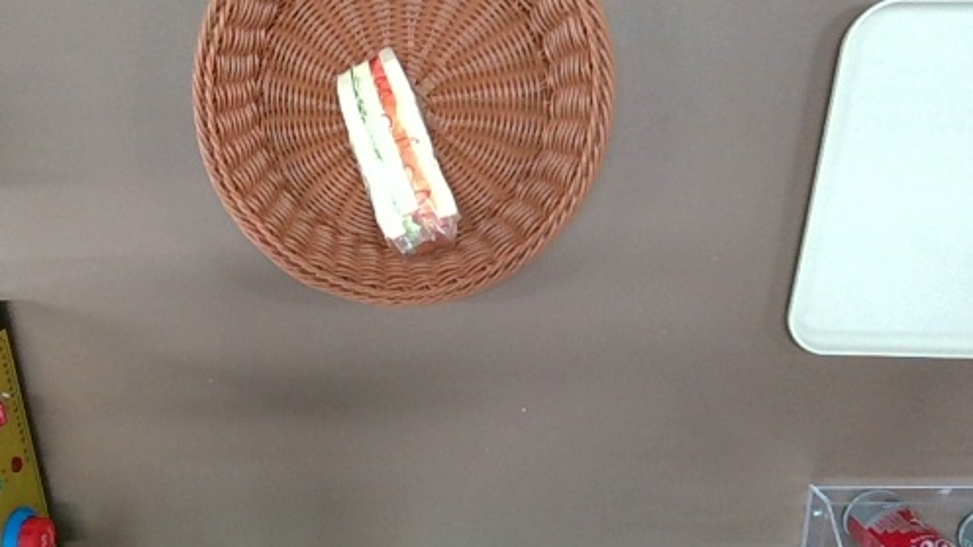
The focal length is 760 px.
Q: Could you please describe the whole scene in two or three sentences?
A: A brownish-grey surface is seen from above, with a round woven basket near the top holding a wrapped sandwich. A white tray with rounded corners is at the right edge, and below it is part of a clear container with a red can inside. At the lower left edge, part of a yellow object with red and blue pieces is visible.
Q: is the sandwich at (397,153) over 70 mm wide
A: nope
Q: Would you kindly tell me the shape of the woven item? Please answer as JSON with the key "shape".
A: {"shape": "round"}
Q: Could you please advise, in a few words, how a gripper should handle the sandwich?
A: Grip gently across its narrow sides.
